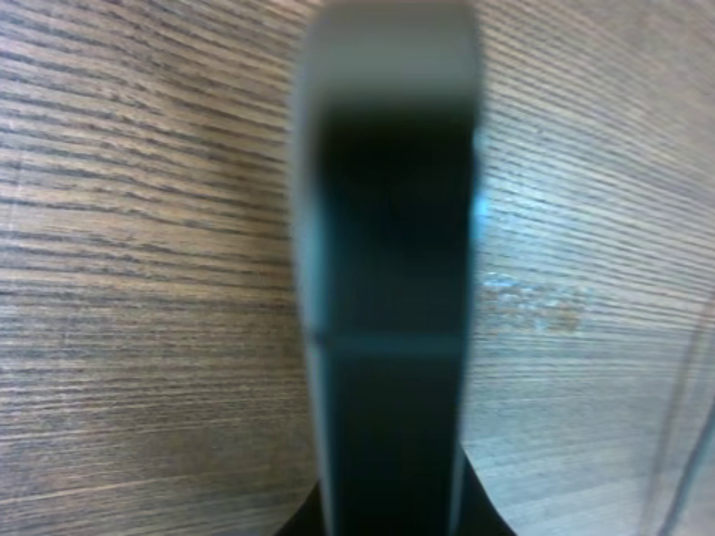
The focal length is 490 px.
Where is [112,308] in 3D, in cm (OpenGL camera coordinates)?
(-4.9, -0.8, -10.1)

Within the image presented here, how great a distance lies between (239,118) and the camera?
10.0 centimetres

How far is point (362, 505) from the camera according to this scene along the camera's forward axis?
0.062 meters

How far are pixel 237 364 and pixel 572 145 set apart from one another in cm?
11.3

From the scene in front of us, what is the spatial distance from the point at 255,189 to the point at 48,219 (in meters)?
0.037

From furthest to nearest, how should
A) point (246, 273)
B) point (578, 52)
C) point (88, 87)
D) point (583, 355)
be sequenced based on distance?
point (583, 355) > point (578, 52) > point (246, 273) > point (88, 87)

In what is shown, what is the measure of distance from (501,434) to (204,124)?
0.136 m

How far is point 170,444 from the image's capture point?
11.5cm

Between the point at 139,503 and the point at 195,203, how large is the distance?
72mm

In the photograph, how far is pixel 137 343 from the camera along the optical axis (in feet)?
0.344

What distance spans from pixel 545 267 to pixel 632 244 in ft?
0.143

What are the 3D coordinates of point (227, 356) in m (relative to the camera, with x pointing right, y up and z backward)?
(-0.030, -0.020, -0.114)

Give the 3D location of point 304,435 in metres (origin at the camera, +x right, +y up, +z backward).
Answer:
(-0.014, -0.044, -0.129)

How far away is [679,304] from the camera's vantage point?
19.3 cm

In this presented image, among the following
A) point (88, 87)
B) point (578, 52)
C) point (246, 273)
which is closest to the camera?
point (88, 87)

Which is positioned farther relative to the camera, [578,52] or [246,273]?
[578,52]

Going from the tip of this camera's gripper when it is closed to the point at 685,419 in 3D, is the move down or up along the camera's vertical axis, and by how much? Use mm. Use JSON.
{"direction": "down", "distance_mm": 42}

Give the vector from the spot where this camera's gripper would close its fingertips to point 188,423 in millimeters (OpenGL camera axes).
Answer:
(-47, -2, -20)

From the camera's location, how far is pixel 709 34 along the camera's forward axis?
152mm

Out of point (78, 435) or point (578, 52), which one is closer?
point (78, 435)

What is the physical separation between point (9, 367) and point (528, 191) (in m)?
0.129

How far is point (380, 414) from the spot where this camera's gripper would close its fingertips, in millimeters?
53

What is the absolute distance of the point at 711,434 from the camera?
0.806 ft

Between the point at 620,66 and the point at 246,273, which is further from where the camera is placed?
the point at 620,66

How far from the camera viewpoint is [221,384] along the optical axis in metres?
0.116

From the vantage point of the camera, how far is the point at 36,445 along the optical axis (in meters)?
0.103

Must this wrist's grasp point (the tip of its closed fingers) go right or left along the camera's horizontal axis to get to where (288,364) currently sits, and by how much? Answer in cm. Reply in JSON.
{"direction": "left", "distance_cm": 2.5}
